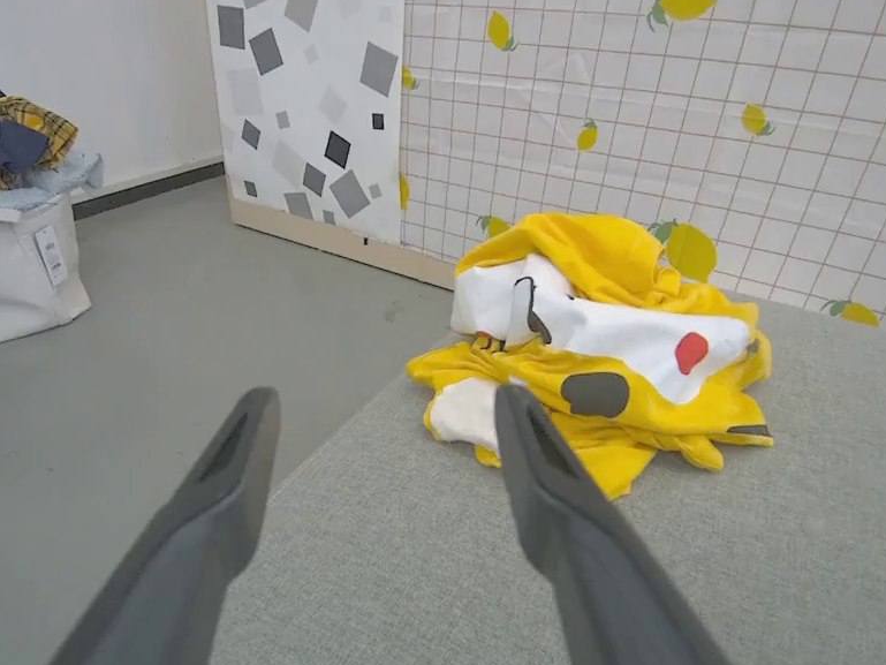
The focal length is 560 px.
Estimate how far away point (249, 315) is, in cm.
124.9
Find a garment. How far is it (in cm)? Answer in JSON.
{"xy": [626, 342], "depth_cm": 28.7}
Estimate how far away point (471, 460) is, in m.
0.320
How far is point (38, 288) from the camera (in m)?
1.130
